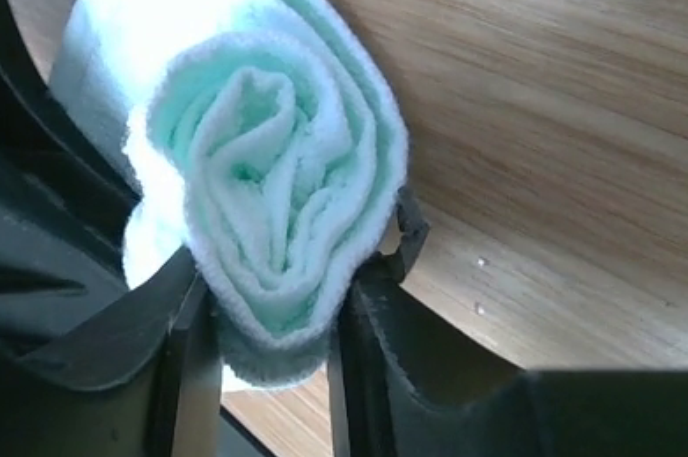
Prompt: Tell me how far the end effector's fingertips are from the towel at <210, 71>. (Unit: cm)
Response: Roughly 4.3 cm.

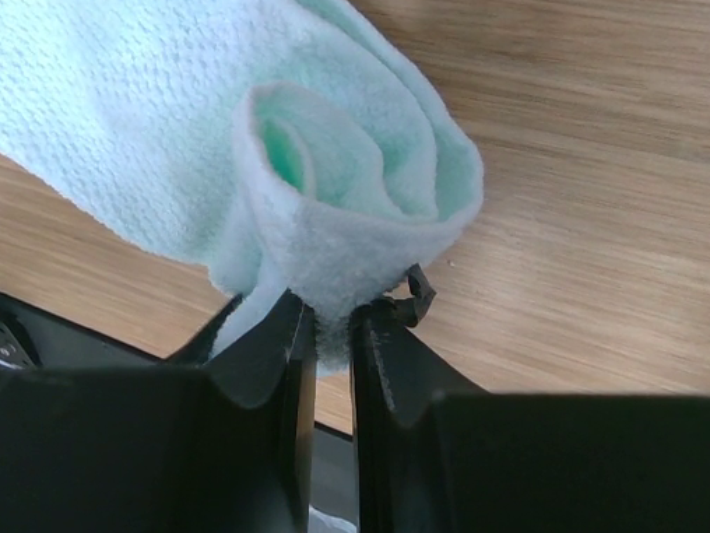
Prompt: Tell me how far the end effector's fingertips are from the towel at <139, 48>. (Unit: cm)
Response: Roughly 8.8 cm.

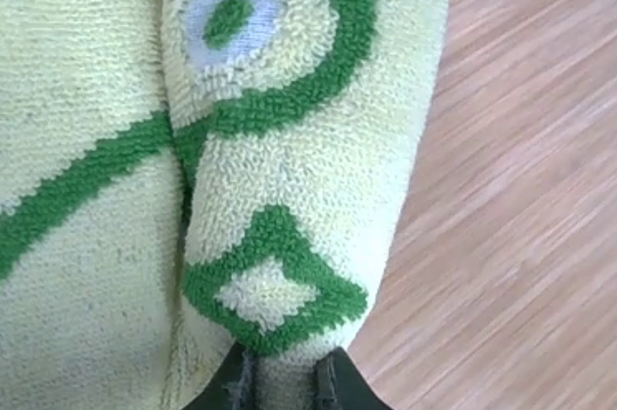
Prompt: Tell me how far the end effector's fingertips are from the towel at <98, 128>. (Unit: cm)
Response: Roughly 6.6 cm.

